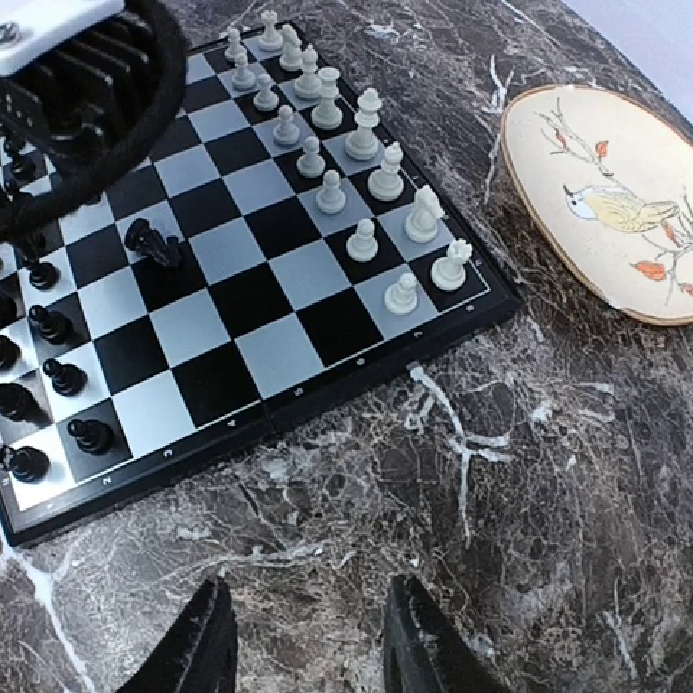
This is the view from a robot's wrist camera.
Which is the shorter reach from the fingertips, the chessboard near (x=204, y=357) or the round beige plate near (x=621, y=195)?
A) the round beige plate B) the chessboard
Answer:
B
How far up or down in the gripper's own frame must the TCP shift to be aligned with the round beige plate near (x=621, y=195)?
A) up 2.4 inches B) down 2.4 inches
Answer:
A
